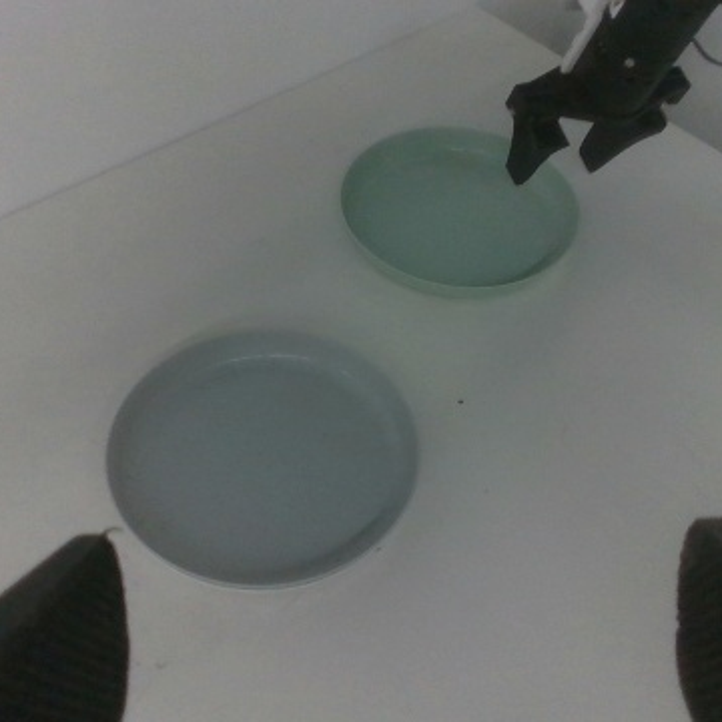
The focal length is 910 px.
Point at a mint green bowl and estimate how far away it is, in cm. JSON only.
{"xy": [462, 231], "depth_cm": 69.0}
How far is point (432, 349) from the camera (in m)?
0.62
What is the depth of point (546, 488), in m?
0.56
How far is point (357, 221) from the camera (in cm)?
68.7
